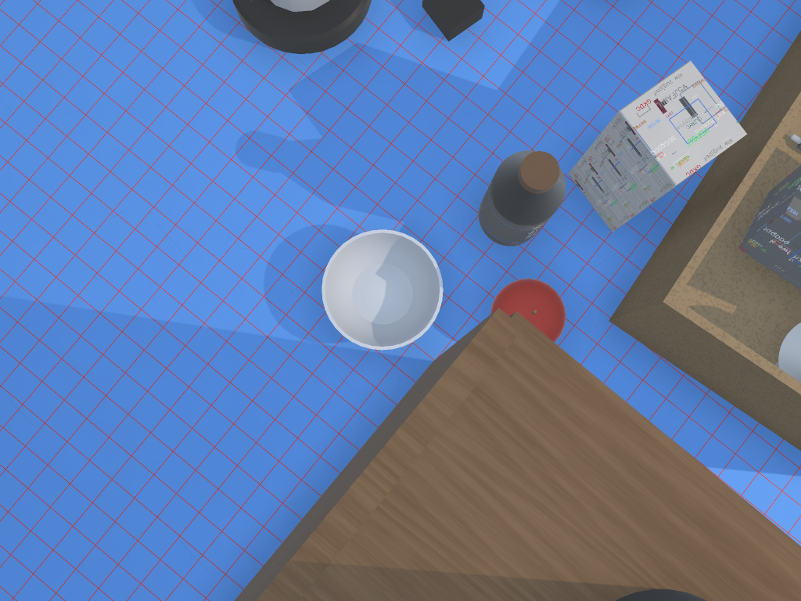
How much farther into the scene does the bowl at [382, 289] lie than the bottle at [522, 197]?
5.2 in farther.
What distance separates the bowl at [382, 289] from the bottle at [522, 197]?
7.4 in
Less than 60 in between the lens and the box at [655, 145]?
yep
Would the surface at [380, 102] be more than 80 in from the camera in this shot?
nope
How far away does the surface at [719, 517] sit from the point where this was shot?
It's roughly 13.9 in from the lens.
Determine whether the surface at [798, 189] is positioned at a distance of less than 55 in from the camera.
yep
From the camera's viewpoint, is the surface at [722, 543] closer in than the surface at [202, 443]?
yep
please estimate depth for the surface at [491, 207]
Estimated at 30.8 in.
